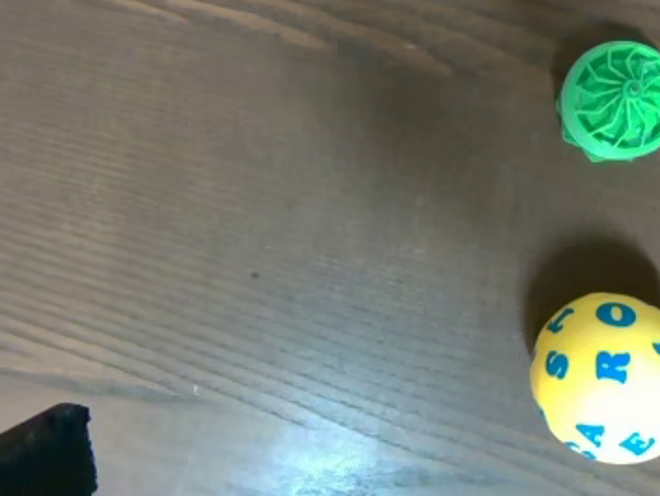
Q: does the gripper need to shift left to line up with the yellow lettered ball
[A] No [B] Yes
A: [A]
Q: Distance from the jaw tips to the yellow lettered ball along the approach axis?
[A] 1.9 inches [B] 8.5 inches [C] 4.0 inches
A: [C]
